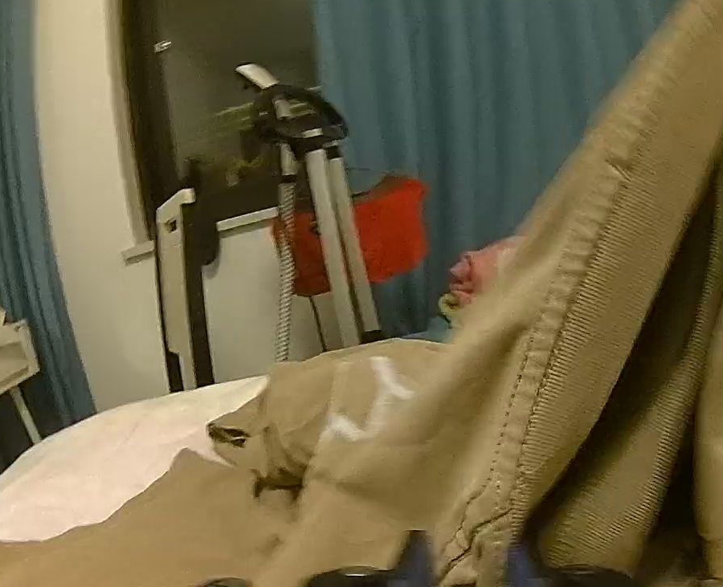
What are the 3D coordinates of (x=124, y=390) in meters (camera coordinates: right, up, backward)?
(-0.780, -0.284, -1.840)

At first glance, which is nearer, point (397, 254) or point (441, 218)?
point (397, 254)

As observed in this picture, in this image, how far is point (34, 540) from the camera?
0.319m

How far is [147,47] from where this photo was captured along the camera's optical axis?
1.774 m

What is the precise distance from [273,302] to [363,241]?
0.565m

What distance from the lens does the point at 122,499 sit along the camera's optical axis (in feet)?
1.175

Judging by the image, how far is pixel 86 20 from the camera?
5.442ft

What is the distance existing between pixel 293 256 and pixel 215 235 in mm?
528

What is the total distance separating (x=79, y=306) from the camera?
1807mm

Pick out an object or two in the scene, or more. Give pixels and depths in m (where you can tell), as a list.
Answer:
- khaki garment (545,340)
- bed (103,453): 0.448 m

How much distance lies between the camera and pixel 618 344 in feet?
0.385

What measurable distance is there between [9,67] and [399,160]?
132.1cm

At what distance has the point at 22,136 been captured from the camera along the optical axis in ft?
5.409

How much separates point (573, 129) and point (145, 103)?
131.0 centimetres

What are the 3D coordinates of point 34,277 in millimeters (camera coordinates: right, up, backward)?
(-1036, 93, -1700)

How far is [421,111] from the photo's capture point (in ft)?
5.095

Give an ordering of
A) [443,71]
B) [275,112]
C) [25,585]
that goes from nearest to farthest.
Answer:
1. [25,585]
2. [275,112]
3. [443,71]

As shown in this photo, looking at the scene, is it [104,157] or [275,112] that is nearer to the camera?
[275,112]
